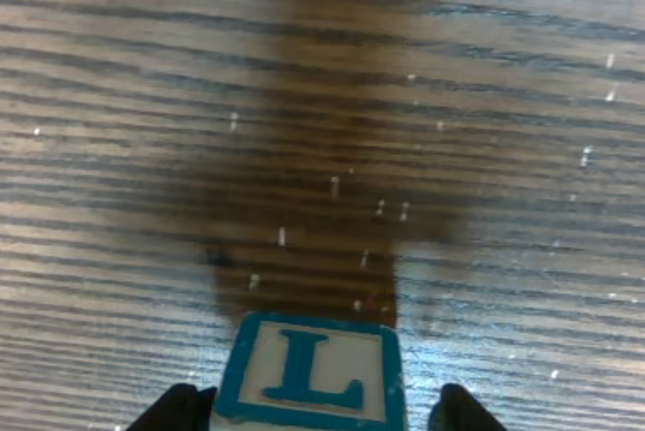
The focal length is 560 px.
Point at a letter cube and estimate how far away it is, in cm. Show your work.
Pixel: (307, 418)
Endpoints: (211, 419), (405, 422)
Span in the image = √((405 − 211)² + (422 − 419)²) = 194 px
Physical span ≈ 2.8 cm
Depth = focal length × physical span / span in the image = 560 × 2.8 / 194 = 8.1 cm
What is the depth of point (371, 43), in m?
0.089
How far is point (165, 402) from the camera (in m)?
0.082
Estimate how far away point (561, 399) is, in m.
0.111
